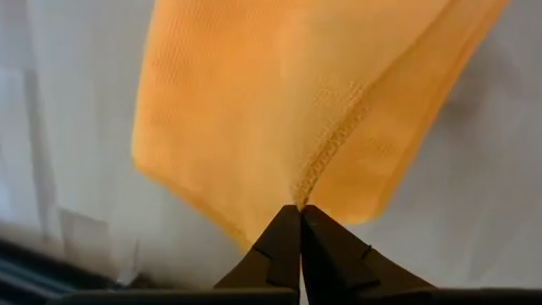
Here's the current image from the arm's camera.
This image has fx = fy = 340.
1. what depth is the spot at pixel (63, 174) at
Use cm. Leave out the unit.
24.9
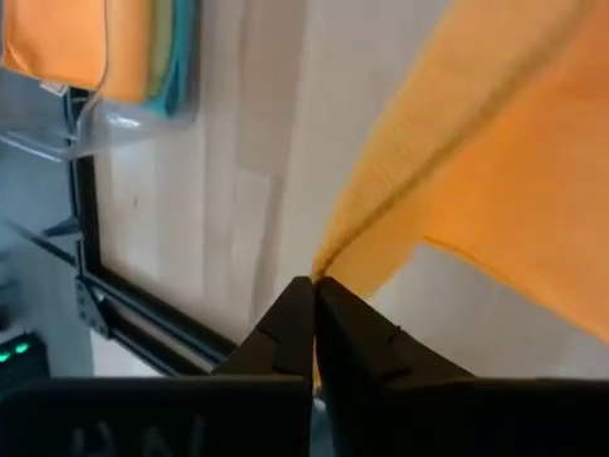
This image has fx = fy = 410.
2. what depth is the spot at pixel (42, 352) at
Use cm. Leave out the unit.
272.5
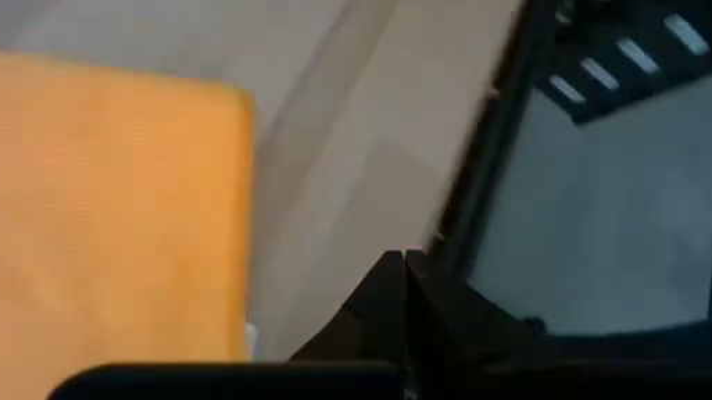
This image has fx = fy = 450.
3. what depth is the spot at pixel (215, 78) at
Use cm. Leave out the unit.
19.1
